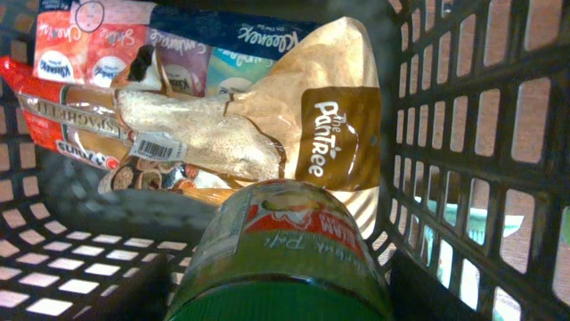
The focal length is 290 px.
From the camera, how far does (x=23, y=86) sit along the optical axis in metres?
0.26

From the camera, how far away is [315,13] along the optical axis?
25.4cm

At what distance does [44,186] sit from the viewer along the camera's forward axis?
1.009 ft

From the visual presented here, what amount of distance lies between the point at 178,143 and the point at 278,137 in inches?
3.10

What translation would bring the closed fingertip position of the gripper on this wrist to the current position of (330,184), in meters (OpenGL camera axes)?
(0.033, 0.018, -0.102)

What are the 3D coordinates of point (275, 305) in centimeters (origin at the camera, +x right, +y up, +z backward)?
(-0.1, -2.9, -5.8)

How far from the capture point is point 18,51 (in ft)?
0.86

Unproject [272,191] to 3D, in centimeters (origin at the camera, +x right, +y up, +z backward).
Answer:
(-0.3, -1.1, -9.6)

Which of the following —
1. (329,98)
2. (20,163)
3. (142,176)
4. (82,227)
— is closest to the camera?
(329,98)

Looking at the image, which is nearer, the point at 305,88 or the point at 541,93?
the point at 305,88

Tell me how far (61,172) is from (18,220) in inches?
2.30

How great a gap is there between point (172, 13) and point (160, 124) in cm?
9.3

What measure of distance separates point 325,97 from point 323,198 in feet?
0.34

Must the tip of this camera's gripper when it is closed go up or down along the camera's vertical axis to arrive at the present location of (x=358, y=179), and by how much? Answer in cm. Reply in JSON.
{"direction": "up", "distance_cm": 2.1}

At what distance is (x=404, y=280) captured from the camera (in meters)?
0.07

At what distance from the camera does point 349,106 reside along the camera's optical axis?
0.605 ft

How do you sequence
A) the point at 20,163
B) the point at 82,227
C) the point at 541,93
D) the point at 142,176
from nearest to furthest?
the point at 142,176, the point at 541,93, the point at 20,163, the point at 82,227

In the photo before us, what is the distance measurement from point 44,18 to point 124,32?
7.7cm

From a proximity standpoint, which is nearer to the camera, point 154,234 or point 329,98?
point 329,98

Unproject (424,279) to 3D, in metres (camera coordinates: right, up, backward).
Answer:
(0.036, -0.030, -0.072)

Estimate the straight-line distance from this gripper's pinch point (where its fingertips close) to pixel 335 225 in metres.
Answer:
0.03

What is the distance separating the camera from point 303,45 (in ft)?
0.62

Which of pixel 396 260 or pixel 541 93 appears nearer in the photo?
pixel 396 260

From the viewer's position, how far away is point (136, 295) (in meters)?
0.07

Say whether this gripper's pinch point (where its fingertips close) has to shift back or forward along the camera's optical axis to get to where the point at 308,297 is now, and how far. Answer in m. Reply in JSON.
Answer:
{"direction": "back", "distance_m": 0.035}

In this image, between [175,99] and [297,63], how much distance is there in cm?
9.4

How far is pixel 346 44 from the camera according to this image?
185 millimetres
